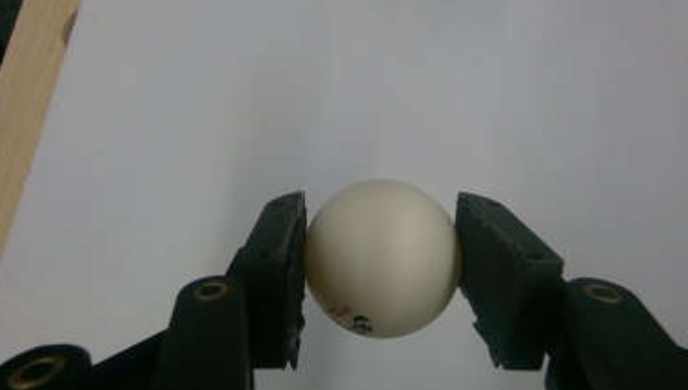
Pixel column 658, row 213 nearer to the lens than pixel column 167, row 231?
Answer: Yes.
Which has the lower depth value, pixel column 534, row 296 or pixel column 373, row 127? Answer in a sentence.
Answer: Weighing pixel column 534, row 296 against pixel column 373, row 127 for camera distance, the nearer is pixel column 534, row 296.
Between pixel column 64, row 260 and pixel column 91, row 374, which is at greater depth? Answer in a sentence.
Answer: Checking pixel column 64, row 260 against pixel column 91, row 374, the farther from the camera turns out to be pixel column 64, row 260.
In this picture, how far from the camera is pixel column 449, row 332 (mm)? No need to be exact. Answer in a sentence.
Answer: From the lens, pixel column 449, row 332 is about 247 mm away.
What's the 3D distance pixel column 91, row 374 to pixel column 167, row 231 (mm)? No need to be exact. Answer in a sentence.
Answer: The Euclidean distance from pixel column 91, row 374 to pixel column 167, row 231 measures 267 mm.
